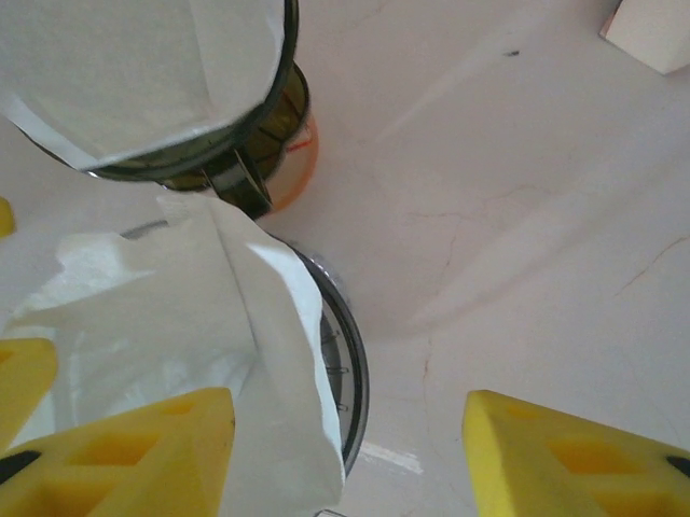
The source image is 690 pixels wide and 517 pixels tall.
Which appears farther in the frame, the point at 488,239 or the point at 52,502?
the point at 488,239

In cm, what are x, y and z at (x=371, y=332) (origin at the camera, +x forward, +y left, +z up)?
(29.9, -2.0, -5.2)

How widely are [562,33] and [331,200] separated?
20.6 cm

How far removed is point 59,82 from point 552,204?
0.964ft

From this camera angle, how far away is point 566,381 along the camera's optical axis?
29.9 cm

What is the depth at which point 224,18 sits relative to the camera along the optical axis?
0.15 metres

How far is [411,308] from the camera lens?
0.30m

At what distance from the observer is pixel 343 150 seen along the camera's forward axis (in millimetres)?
301

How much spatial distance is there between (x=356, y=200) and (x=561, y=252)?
0.494ft

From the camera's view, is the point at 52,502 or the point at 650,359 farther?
the point at 650,359

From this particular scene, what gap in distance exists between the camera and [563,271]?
30.0 cm

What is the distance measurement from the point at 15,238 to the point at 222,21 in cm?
24.7

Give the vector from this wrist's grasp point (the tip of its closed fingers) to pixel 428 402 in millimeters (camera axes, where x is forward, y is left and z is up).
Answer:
(204, -59, -68)

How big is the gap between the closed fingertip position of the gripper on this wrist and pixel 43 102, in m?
0.14

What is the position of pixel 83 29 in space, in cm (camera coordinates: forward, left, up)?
(15.7, 9.7, 8.6)

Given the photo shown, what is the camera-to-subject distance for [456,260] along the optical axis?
300 mm

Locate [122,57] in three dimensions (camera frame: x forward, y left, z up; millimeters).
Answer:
(170, 89, 81)

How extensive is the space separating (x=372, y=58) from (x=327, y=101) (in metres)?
0.04

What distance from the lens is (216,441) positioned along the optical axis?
0.08 meters

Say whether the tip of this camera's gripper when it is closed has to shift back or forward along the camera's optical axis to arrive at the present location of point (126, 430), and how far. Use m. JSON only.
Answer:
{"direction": "back", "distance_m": 0.023}

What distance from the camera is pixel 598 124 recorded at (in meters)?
0.30

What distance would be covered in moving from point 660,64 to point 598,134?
0.06 m

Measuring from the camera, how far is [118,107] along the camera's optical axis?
166 mm

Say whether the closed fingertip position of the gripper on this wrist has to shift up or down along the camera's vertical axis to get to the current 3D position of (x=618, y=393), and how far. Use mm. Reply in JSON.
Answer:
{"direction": "down", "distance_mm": 63}
